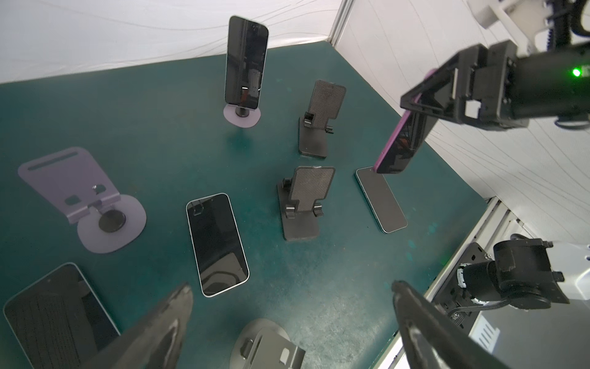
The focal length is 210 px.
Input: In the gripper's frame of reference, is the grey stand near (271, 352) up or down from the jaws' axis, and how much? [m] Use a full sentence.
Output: In the tool frame, the vertical correction needed to align with the grey stand near (271, 352) is 0.176 m down.
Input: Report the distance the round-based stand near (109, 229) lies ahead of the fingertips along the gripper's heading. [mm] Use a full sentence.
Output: The axial distance from the jaws to the round-based stand near (109, 229) is 187 mm.
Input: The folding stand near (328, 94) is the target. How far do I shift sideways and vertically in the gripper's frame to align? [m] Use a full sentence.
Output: The sideways and vertical offset from the gripper's axis to the folding stand near (328, 94) is 0.084 m right and 0.037 m up.
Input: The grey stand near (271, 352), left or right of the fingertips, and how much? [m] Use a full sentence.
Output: The lateral shift required before the jaws line up with the grey stand near (271, 352) is 0.021 m left.
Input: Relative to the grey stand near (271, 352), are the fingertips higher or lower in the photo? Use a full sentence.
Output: In the photo, the fingertips appear higher than the grey stand near (271, 352).
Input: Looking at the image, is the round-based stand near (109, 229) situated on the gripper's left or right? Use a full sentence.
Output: Compared with the jaws, the round-based stand near (109, 229) is off to the left.
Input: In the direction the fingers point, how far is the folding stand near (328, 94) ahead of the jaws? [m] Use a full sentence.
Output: Counting only the direction the gripper points, the folding stand near (328, 94) is ahead of the jaw tips by 0.402 m.
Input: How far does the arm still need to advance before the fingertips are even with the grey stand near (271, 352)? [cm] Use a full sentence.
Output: Depth-wise, along the approach, the grey stand near (271, 352) lies in front of the fingers by 6.2 cm.
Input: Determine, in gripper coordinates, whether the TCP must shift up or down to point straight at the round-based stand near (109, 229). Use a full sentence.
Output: In the tool frame, the vertical direction toward the round-based stand near (109, 229) is down.
